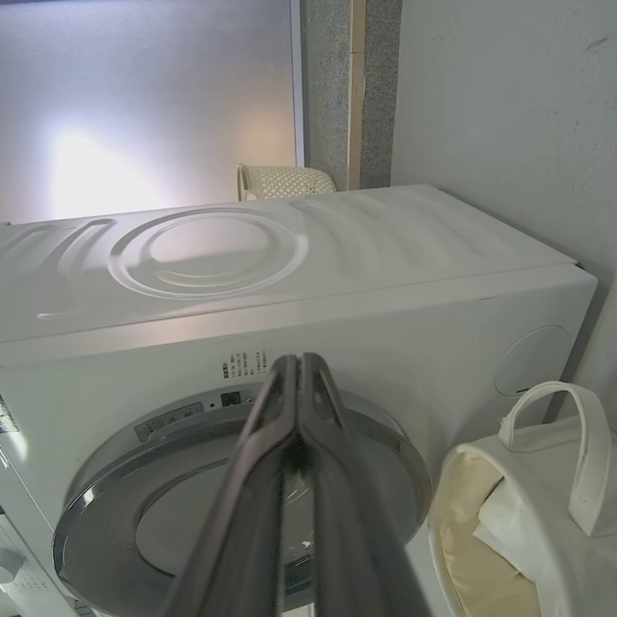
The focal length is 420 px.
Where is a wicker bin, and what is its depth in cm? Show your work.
Position in the image: (280, 182)
Edge pixels: (236, 182), (333, 182)
Apparent size = 333 − 236 = 97 px
True size ≈ 24.1 cm
Depth = focal length × true size / apparent size = 420 × 24.1 / 97 = 104.4 cm
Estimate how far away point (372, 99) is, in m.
1.009
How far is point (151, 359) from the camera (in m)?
0.425
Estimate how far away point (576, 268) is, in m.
0.537
